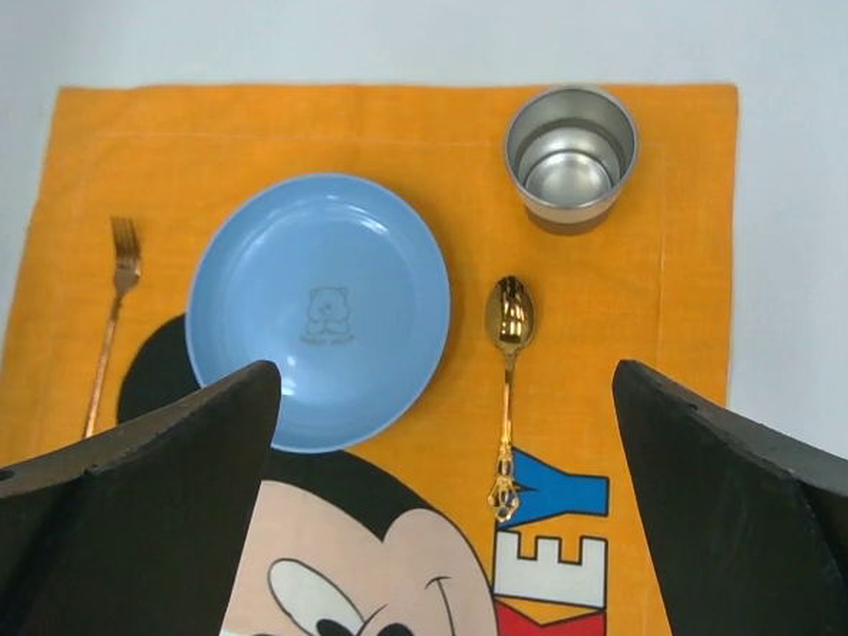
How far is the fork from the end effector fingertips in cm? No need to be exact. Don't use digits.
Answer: forty-one centimetres
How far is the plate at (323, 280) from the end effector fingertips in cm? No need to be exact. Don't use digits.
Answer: twenty-nine centimetres
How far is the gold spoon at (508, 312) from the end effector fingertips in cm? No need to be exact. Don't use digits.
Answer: twenty-four centimetres
